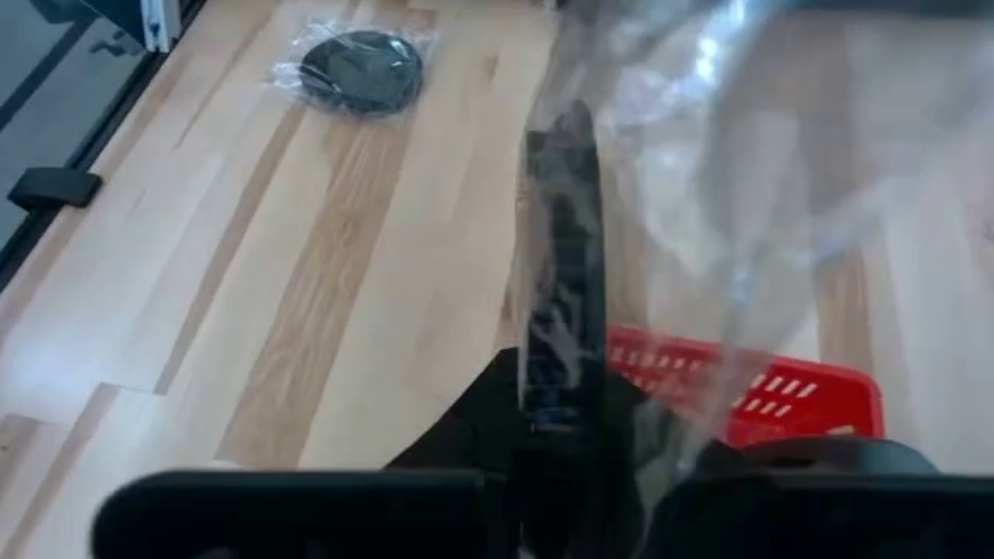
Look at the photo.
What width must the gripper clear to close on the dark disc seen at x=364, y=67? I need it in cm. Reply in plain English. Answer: 9.5 cm wide.
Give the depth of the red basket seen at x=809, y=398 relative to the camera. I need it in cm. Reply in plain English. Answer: Depth: 22.2 cm.
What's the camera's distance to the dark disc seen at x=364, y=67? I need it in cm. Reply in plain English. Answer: Approximately 37.8 cm.
